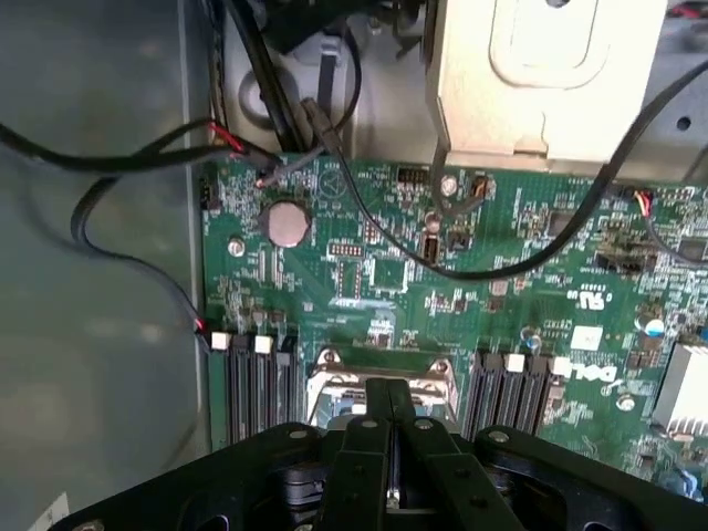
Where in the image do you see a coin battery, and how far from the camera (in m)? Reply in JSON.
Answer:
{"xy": [285, 222], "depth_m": 0.196}

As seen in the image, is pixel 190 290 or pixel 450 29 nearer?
pixel 450 29

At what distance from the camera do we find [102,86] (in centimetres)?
13.0

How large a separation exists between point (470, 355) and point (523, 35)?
0.15 meters

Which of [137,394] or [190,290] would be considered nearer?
[137,394]

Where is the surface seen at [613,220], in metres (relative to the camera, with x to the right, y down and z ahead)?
(0.114, -0.022, 0.190)

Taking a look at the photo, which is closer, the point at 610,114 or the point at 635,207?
the point at 610,114

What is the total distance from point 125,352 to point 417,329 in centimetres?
12.7

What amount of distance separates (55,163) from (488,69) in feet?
0.33

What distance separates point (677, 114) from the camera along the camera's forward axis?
188 mm

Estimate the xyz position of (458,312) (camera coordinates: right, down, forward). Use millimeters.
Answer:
(50, 20, 208)

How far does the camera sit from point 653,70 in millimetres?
183

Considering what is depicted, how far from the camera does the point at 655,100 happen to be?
158 millimetres

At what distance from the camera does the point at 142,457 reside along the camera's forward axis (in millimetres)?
172

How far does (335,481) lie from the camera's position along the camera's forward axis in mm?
80

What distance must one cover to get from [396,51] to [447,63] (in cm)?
9.9

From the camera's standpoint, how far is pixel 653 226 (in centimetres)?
18.9

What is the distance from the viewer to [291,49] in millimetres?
184
